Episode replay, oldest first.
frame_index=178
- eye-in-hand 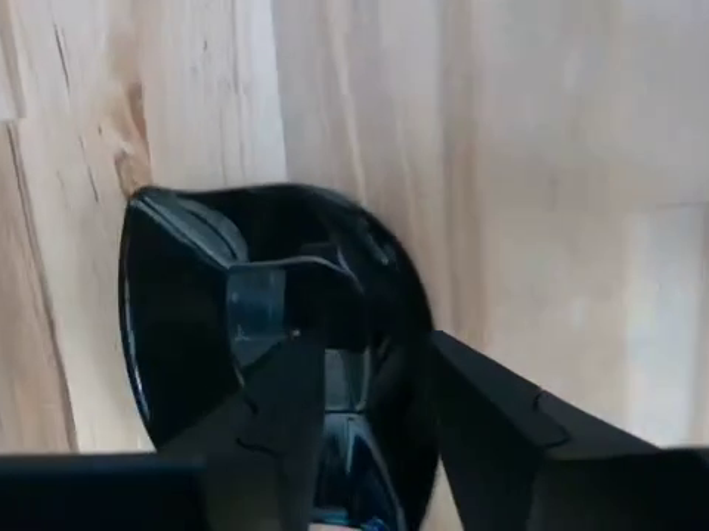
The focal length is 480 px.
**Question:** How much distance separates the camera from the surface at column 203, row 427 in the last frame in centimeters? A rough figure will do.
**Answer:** 6 centimetres

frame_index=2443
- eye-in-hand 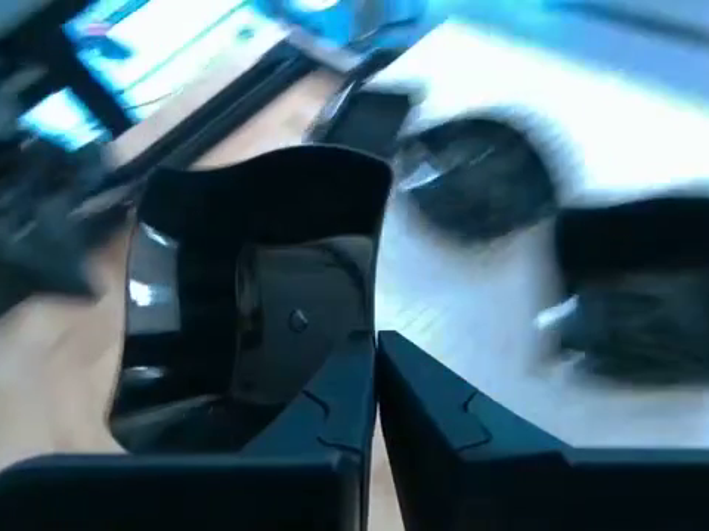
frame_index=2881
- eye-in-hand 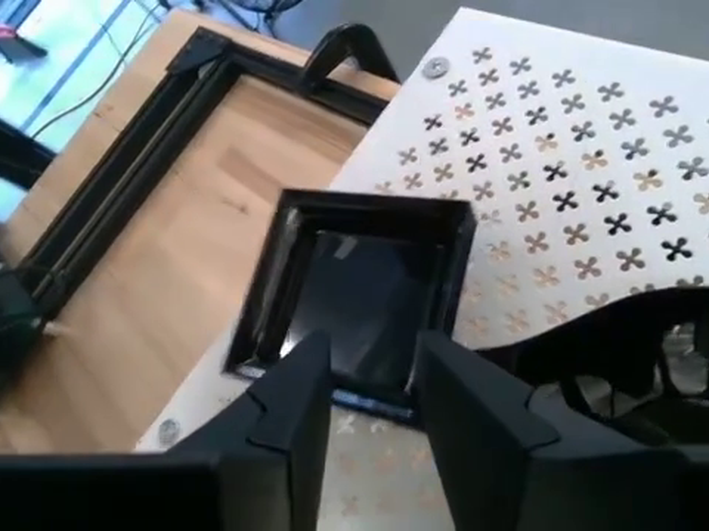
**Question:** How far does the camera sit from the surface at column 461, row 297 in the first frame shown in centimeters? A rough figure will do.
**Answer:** 14 centimetres

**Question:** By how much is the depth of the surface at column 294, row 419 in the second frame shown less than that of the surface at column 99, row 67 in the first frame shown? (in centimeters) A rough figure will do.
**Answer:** 8 centimetres

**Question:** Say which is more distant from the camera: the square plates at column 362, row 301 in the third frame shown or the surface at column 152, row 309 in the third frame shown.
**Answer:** the surface at column 152, row 309 in the third frame shown

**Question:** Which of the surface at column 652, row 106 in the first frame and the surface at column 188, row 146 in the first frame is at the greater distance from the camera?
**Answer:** the surface at column 188, row 146 in the first frame

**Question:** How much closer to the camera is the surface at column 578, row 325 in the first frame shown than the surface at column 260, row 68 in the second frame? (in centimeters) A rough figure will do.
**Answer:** 56 centimetres

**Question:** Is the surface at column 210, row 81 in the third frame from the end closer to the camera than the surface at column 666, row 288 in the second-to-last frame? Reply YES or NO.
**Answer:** YES

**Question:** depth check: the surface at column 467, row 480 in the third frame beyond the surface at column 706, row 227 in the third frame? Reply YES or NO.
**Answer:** NO

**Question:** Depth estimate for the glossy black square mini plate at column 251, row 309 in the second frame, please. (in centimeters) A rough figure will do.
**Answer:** 14 centimetres

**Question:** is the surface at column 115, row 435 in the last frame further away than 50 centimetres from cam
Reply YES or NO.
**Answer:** NO

